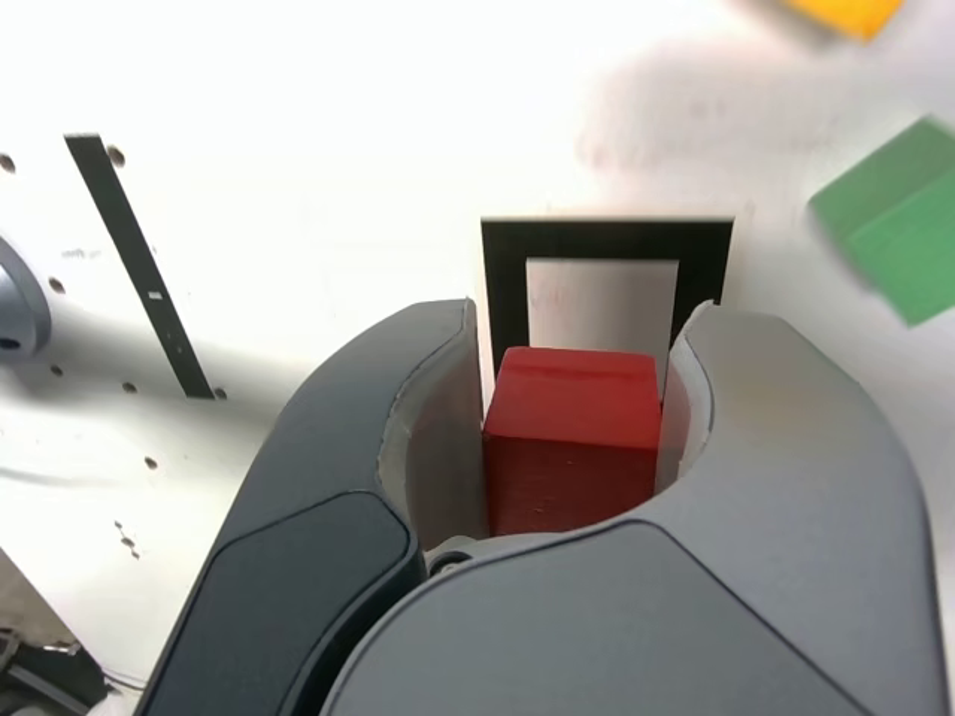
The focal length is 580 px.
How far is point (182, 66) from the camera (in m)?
0.231
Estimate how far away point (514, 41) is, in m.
0.200
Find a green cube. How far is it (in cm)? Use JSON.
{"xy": [887, 212], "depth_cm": 16.8}
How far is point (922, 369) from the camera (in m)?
0.234
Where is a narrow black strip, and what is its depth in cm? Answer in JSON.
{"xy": [87, 149], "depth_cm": 26.3}
